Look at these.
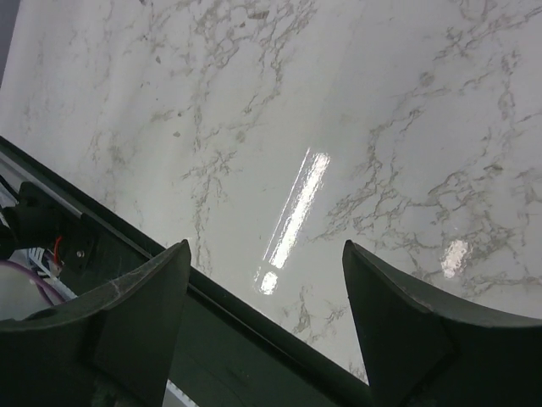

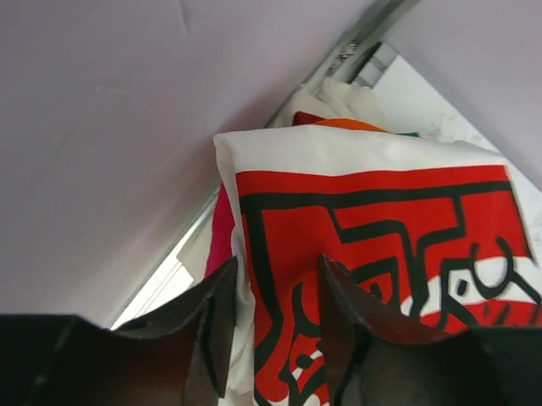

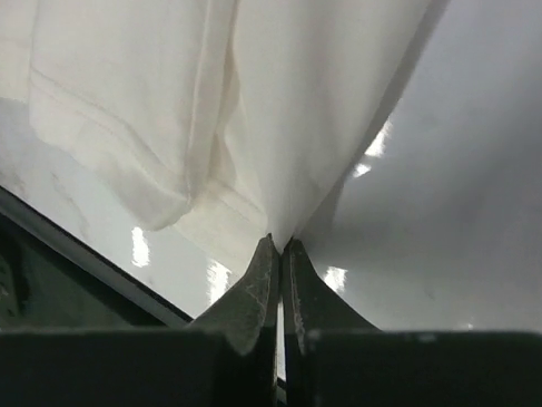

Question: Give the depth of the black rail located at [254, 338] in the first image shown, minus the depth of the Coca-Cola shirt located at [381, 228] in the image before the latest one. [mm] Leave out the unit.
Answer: 200

